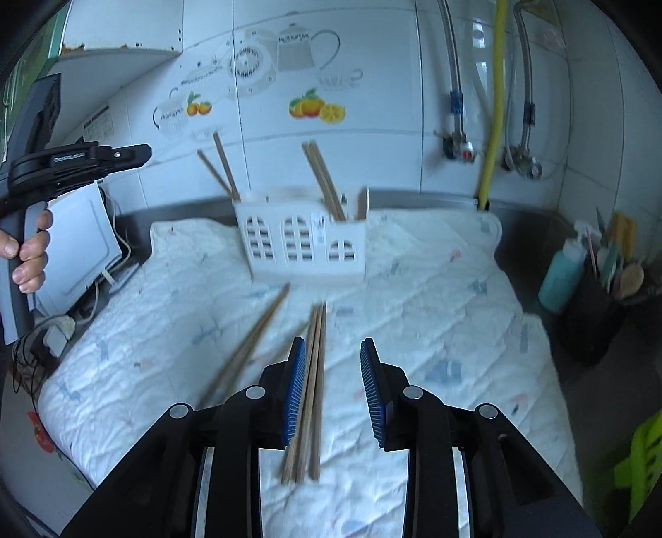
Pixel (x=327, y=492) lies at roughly 6 inches from the camera.
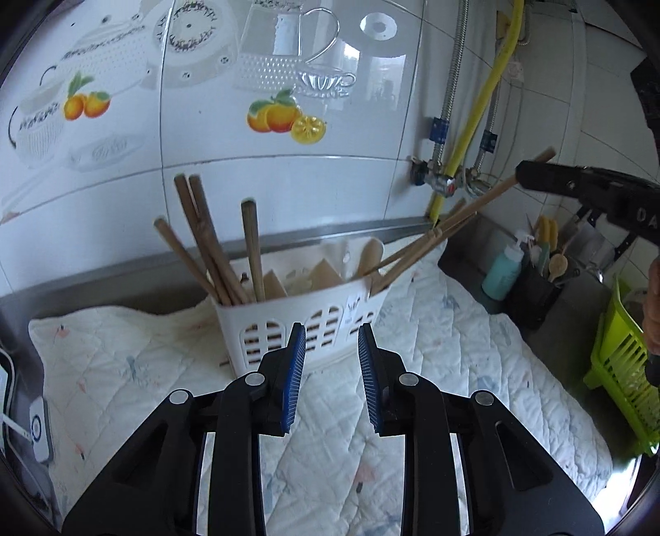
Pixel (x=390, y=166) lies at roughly 15 inches from the camera.
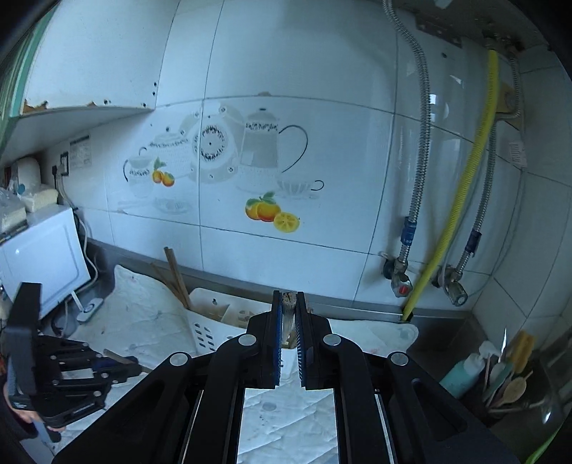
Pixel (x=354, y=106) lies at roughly 11 inches from the camera.
